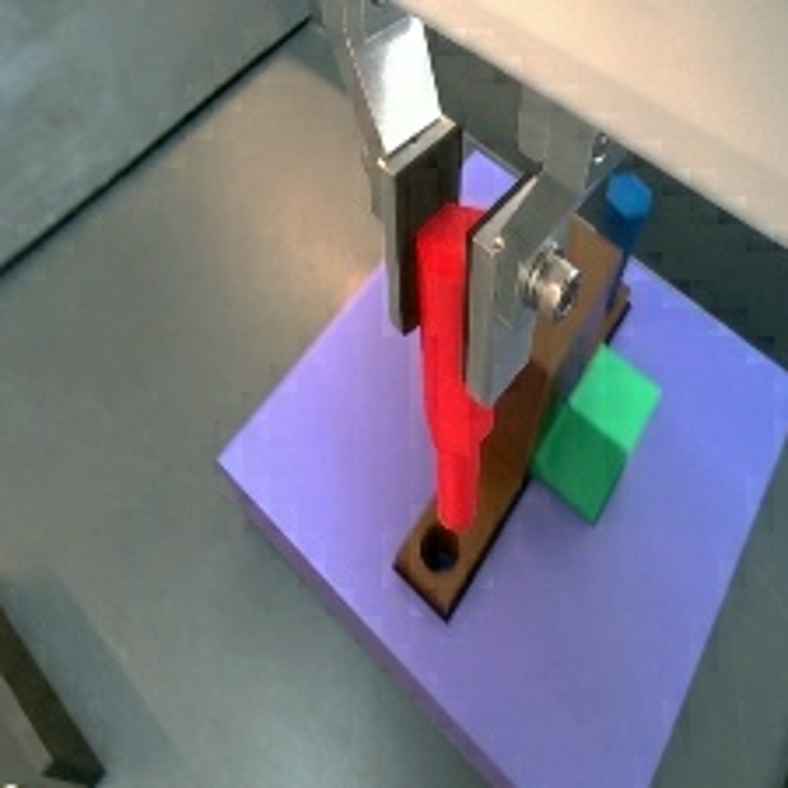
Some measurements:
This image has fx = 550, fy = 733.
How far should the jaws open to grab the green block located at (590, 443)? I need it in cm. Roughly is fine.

3 centimeters

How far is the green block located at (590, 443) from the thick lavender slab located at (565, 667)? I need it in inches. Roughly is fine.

3 inches

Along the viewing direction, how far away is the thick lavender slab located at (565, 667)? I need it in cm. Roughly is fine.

25 centimeters

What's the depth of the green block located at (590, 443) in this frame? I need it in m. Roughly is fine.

0.24 meters

